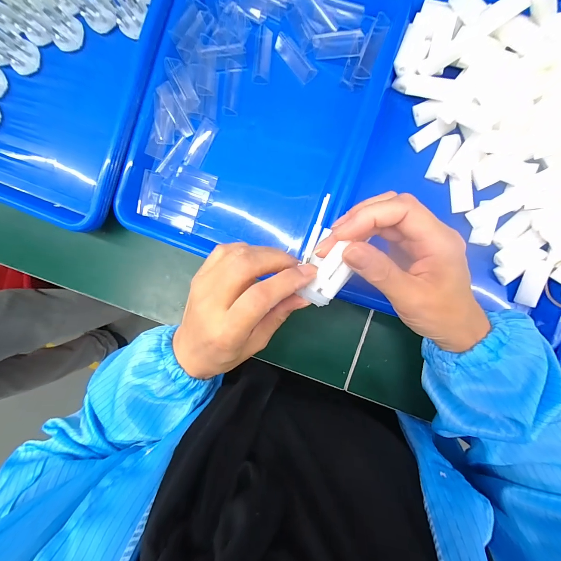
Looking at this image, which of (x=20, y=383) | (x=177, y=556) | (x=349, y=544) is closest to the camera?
(x=177, y=556)

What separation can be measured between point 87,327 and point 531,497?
991 mm

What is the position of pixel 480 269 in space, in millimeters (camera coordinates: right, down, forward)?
(219, -12, 302)

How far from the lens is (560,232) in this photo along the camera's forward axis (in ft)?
0.866

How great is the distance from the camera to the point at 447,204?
0.298 metres

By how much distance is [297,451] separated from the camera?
195mm

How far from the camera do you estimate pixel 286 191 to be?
13.02 inches

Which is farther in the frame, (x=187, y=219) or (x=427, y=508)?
(x=187, y=219)

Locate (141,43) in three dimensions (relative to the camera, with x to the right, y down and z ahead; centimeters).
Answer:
(-15.3, -26.2, 30.5)

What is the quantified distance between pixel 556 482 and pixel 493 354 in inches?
4.55

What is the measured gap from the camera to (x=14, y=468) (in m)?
0.234

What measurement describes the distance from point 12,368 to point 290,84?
1.062 metres

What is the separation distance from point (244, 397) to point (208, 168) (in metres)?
0.266

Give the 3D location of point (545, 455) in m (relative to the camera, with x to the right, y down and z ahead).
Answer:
(0.197, 0.130, 0.205)

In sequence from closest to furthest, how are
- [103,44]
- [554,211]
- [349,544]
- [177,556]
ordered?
[177,556]
[349,544]
[554,211]
[103,44]

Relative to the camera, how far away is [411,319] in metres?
0.197

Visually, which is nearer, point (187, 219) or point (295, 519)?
point (295, 519)

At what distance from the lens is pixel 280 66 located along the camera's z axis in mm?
314

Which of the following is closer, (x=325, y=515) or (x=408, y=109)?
(x=325, y=515)

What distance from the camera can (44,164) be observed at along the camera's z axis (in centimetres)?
35.8

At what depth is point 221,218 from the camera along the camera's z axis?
34.0cm

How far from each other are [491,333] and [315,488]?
0.164 m

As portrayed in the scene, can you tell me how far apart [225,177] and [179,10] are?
186mm
